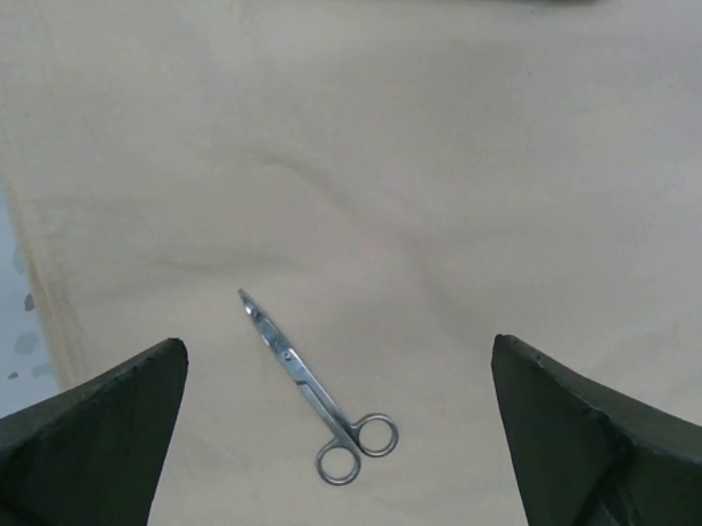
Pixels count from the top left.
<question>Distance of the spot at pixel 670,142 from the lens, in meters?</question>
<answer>0.331 meters or so.</answer>
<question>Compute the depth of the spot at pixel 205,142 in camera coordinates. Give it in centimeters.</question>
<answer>Somewhere near 29.3 centimeters.</answer>
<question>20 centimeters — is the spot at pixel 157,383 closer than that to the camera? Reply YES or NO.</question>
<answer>YES</answer>
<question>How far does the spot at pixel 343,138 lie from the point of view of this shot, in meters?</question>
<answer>Looks like 0.303 meters.</answer>
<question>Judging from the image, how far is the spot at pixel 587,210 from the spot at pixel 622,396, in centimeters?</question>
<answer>Close to 25.9 centimeters.</answer>
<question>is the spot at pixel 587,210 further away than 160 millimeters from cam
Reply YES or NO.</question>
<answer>YES</answer>
